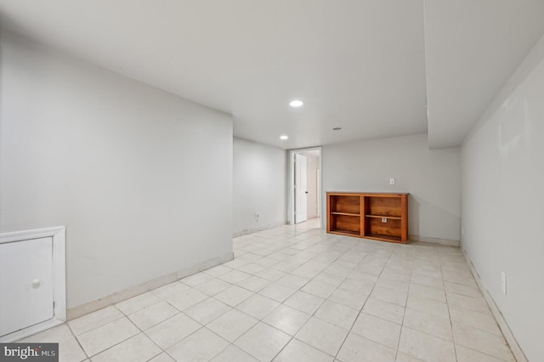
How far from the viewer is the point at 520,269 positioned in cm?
147

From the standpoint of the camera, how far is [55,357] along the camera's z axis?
5.05 ft

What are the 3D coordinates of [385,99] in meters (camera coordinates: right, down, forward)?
(1.51, -1.08, 2.92)

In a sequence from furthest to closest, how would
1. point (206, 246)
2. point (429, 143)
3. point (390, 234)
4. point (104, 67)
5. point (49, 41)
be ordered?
point (390, 234) → point (429, 143) → point (206, 246) → point (104, 67) → point (49, 41)

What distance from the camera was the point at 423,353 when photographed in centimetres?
156

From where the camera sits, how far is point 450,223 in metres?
4.43

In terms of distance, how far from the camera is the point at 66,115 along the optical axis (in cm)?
196

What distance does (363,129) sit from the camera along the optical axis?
4406 mm

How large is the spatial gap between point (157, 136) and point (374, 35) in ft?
7.89

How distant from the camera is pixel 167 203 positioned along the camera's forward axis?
8.89ft

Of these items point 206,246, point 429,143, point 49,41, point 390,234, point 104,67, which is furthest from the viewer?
point 390,234

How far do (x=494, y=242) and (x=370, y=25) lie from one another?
2234mm

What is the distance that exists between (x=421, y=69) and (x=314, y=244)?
3400mm

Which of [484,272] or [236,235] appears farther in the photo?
[236,235]

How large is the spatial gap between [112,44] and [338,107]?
2685 mm

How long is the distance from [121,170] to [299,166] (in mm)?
5357

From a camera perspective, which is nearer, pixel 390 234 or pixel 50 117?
pixel 50 117

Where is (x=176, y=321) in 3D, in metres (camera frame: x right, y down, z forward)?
(-0.85, 1.25, 1.94)

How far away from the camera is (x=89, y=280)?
2.06 meters

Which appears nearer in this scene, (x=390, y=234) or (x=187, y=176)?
(x=187, y=176)

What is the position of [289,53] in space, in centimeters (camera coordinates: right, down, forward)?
(15, -111, 191)

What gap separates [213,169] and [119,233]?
1431 mm

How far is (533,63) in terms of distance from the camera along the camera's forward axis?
1286 millimetres
